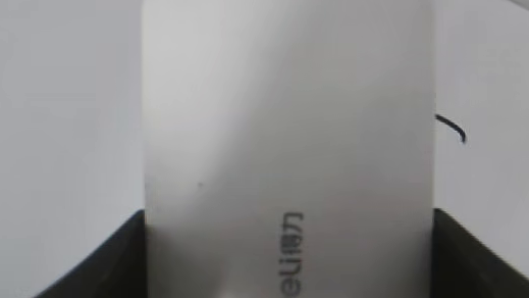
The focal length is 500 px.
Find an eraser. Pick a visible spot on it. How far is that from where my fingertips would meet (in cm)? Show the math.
Where the fingertips would meet: pixel (289, 243), depth ≈ 12.1 cm
Eraser: pixel (289, 189), depth ≈ 10.2 cm
Ahead = object depth - fingertip depth = 10.2 - 12.1 = -1.9 cm
Right of the fingertips ≈ 0.0 cm
Down from the fingertips ≈ -1.5 cm
Straight-line distance = √(ahead² + right² + down²) = √((-1.9)² + 0.0² + (-1.5)²) = 2.4 cm
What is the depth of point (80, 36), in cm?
30.0
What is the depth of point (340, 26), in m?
0.10
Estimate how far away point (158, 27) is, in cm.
10.0
